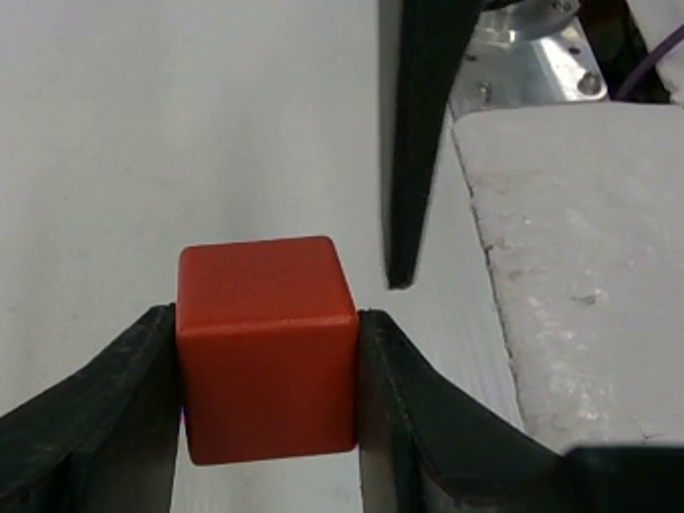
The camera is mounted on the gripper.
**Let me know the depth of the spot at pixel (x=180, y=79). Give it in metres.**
About 0.459 metres from the camera.

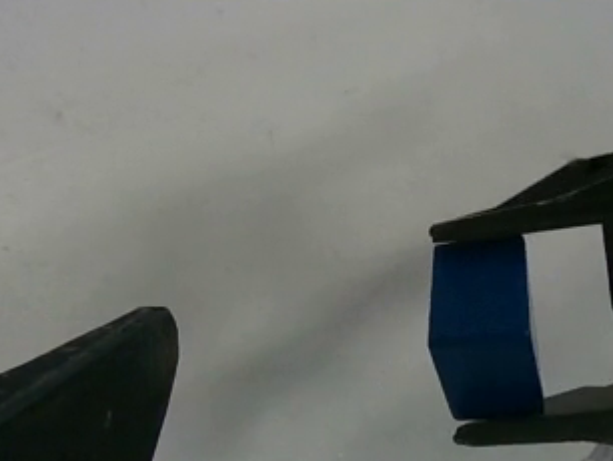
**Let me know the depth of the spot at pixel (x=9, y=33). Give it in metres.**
About 0.340 metres from the camera.

